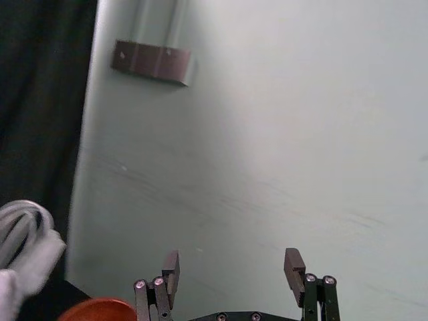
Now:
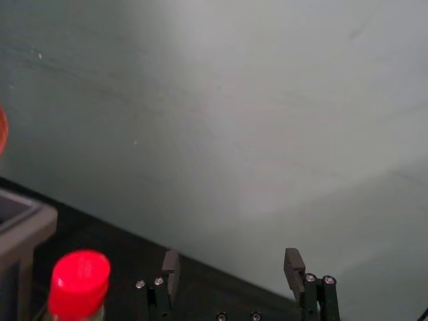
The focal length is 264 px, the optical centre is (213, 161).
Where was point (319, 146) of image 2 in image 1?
[399, 270]
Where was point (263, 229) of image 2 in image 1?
out of view
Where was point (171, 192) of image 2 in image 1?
[233, 304]
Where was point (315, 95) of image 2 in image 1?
[387, 216]
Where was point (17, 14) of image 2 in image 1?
[111, 136]
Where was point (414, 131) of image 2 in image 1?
out of view
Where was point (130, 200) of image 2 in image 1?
[189, 308]
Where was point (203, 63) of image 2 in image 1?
[268, 181]
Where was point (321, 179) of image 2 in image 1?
[406, 310]
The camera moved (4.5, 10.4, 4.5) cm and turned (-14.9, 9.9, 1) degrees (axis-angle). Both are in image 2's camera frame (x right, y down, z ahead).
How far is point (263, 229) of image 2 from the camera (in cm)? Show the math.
Same point in image 1: out of view, so can't triangulate
Depth by eye ≈ 70.5 cm
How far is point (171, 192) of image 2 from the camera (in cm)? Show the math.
Same point in image 1: (233, 304)
Lens distortion: small
Corrected for the turn = (233, 304) rotated by (14.9, -9.9, -1) degrees = (189, 225)
Disparity in y = 225 − 192 = 33 px
Pixels from centre = 225 − 161 = 64 px
Depth = (focal length × move down − pixels from centre × move ahead) ÷ disparity = (264 × 10.4 − 64 × 4.5) ÷ 33 = (2745.6 − 288) ÷ 33 = 2457.6 ÷ 33 = 74.5 cm
